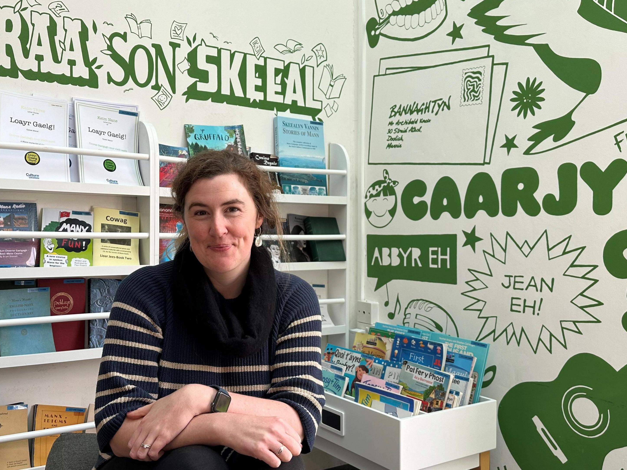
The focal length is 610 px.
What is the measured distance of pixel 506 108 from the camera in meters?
2.26

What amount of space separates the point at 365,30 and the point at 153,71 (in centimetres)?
105

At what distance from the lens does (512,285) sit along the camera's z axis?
2247mm

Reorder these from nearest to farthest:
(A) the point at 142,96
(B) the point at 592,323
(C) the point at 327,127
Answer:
1. (B) the point at 592,323
2. (A) the point at 142,96
3. (C) the point at 327,127

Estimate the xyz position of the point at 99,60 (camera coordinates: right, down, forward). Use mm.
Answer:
(-813, -664, 2313)

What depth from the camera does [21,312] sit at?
6.95ft

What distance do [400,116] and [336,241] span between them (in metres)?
0.64

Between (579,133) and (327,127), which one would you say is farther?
(327,127)

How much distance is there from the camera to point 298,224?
2.79m

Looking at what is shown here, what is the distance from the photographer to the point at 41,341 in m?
2.15

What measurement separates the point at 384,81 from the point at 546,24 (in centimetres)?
82

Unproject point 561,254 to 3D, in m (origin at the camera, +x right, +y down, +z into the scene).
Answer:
(0.85, 0.07, 2.09)

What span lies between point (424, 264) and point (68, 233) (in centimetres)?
141

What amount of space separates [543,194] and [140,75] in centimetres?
159

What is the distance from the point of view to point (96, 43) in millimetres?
2308

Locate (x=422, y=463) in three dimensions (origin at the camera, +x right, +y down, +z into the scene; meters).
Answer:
(0.36, 0.77, 2.04)

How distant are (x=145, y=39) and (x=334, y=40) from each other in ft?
3.00

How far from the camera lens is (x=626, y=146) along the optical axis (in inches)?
75.4

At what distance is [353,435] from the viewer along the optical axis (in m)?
2.22

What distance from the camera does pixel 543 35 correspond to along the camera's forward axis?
215 centimetres

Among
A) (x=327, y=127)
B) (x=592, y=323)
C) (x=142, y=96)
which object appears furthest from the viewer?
(x=327, y=127)

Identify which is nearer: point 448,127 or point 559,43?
point 559,43
